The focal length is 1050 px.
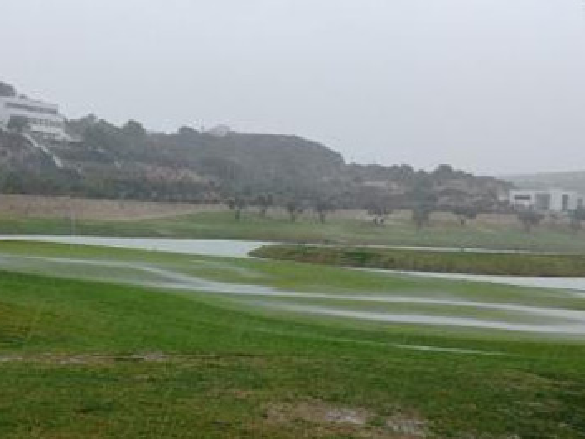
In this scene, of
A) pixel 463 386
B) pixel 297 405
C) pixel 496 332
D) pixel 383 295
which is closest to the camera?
pixel 297 405

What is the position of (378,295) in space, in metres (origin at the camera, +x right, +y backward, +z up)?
(4.01, -49.39, -3.56)

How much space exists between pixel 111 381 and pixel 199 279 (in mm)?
34412

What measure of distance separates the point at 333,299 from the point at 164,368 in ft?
86.7

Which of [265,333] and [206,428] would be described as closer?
[206,428]

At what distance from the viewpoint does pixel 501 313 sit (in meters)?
43.8

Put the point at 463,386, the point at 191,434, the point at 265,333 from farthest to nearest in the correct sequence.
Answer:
the point at 265,333 → the point at 463,386 → the point at 191,434

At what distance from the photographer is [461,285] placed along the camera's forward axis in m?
58.7

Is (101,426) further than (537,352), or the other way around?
(537,352)

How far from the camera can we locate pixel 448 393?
774 inches

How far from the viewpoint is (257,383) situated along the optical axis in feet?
61.8

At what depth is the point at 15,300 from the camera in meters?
33.5

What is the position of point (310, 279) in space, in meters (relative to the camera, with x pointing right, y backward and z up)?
(0.97, -56.33, -3.19)

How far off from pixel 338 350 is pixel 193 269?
31655 millimetres

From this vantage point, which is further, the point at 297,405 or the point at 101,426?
the point at 297,405

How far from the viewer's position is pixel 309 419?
633 inches

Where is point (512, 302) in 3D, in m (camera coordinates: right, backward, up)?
(10.37, -50.24, -3.90)

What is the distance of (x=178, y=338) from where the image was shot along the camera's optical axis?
27178 mm

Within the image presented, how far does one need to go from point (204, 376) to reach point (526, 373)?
27.9ft

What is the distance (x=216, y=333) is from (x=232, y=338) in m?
1.07

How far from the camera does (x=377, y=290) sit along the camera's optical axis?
52.4 m

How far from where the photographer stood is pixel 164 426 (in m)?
14.5

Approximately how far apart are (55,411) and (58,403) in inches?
22.5
